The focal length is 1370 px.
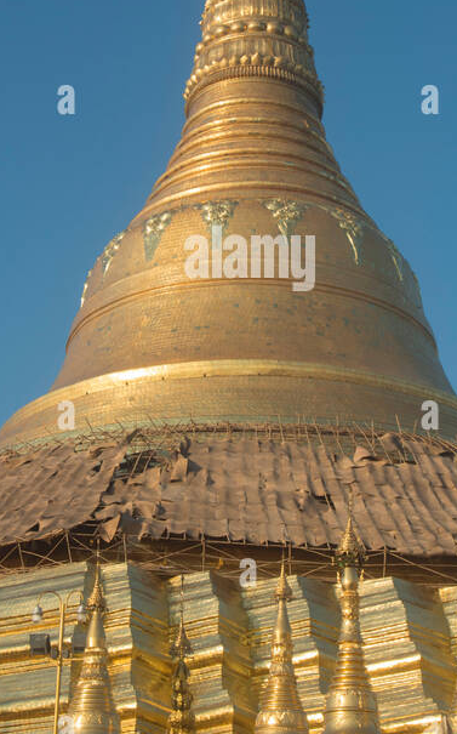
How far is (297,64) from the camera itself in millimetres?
46986

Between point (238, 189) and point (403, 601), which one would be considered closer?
point (403, 601)

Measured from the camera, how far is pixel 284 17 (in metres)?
48.0

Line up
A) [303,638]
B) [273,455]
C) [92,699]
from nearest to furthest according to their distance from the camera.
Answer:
[92,699] → [303,638] → [273,455]

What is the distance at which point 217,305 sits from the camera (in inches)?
1502

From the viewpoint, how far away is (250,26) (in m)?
47.3

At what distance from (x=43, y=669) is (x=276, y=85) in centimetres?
2527

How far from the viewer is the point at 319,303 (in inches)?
1524

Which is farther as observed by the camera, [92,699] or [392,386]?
[392,386]

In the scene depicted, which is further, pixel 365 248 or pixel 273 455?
pixel 365 248

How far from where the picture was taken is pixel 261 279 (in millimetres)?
38862

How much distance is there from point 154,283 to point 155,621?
1489 cm

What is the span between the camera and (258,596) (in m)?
27.5

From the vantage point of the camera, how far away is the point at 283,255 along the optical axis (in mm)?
39450

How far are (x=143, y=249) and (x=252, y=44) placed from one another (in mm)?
10206

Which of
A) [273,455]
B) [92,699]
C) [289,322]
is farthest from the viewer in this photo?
[289,322]

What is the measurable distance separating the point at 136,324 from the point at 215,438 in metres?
6.89

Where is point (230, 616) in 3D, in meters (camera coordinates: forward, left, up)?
(26.70, -0.05, -4.80)

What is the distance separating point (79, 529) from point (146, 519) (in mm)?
1390

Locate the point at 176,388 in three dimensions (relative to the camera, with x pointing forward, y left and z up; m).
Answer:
(35.70, 1.35, -0.56)

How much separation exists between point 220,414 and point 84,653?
43.1ft

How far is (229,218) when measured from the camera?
40.0 metres

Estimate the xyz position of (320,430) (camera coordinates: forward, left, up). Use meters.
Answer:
(34.05, -2.28, -1.55)
